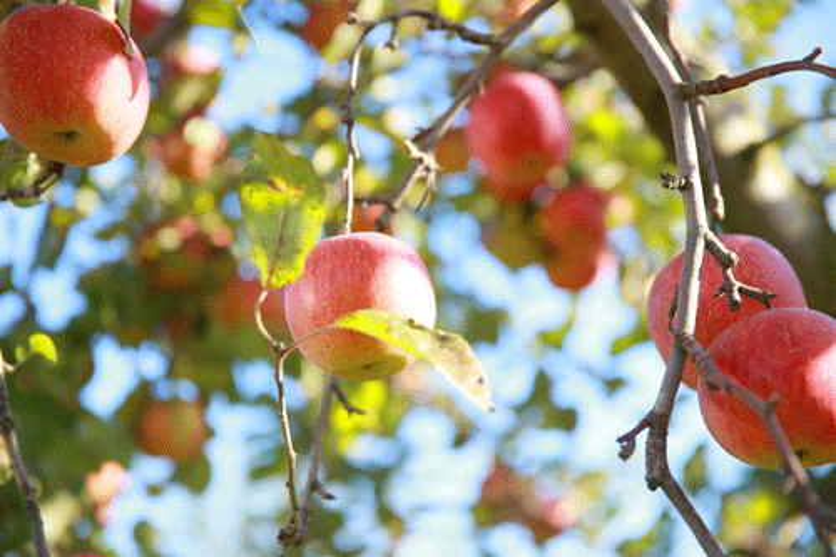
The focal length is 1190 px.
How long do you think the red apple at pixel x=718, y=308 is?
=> 8.2 cm
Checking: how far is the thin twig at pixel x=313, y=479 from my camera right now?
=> 62.1 cm
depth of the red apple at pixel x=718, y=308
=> 62.4 cm
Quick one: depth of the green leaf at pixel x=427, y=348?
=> 51.9 cm
